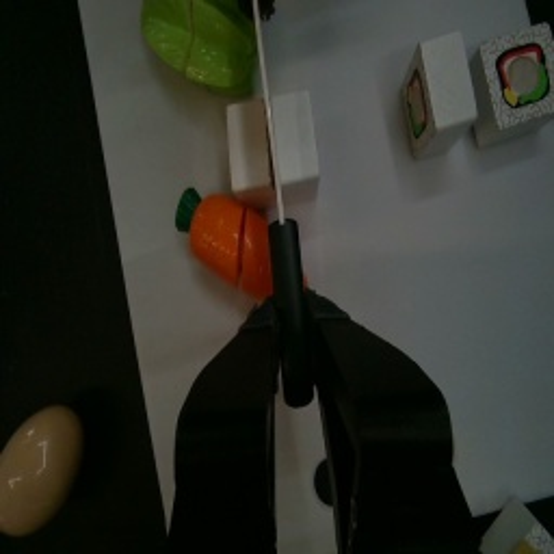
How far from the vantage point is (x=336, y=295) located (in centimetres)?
24.4

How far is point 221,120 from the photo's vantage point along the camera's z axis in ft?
0.861
